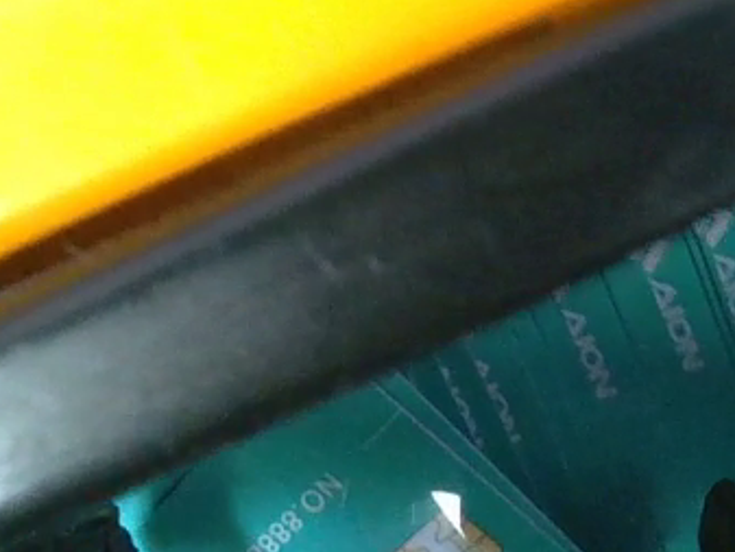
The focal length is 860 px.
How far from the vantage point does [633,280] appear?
0.097 m

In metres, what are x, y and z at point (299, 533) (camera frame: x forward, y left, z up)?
(0.100, 0.008, -0.030)

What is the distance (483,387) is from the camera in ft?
0.317

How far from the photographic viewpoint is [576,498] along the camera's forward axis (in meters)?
0.101

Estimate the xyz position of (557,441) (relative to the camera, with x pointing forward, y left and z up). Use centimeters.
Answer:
(9.9, -2.2, -1.9)

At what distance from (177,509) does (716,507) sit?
2.45 inches

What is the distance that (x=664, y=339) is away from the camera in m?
0.098

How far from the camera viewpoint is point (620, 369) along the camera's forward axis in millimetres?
98

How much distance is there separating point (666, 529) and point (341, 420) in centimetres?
4.2

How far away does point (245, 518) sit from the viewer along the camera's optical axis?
0.330 ft

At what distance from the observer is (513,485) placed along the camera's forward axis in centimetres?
9.9

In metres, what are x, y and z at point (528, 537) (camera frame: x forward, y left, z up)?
(0.098, -0.019, -0.030)

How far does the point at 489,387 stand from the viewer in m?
0.097

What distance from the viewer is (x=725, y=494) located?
0.307 feet
